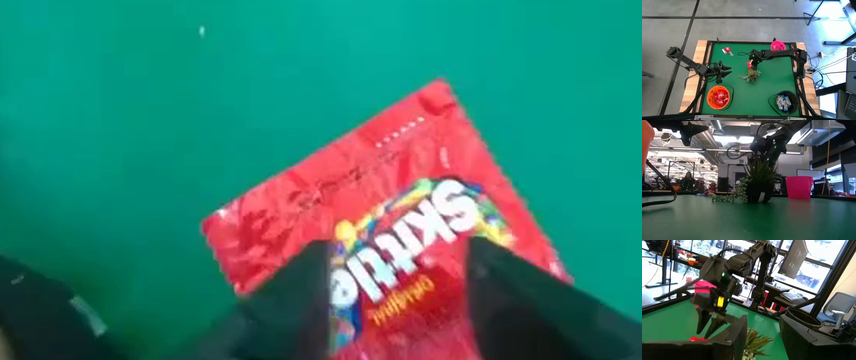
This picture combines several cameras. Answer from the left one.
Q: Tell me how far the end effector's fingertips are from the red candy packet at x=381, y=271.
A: approximately 3 mm
